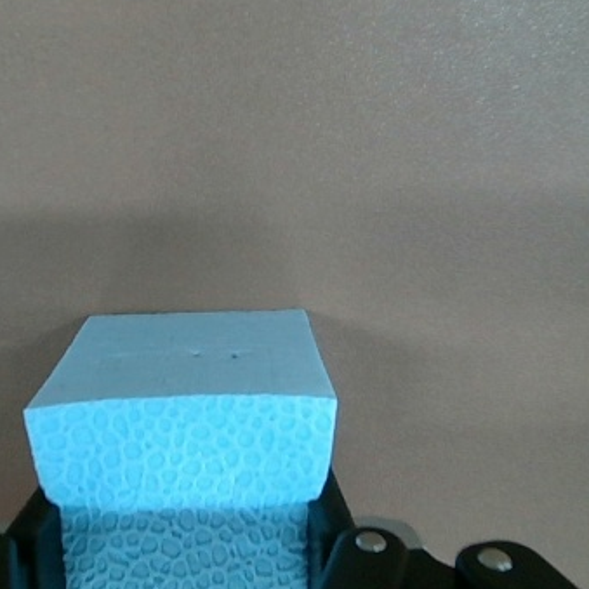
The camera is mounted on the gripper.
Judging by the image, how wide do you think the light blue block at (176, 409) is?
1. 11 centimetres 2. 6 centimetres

2. 6 centimetres

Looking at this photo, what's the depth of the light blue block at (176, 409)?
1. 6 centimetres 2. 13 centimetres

2. 13 centimetres

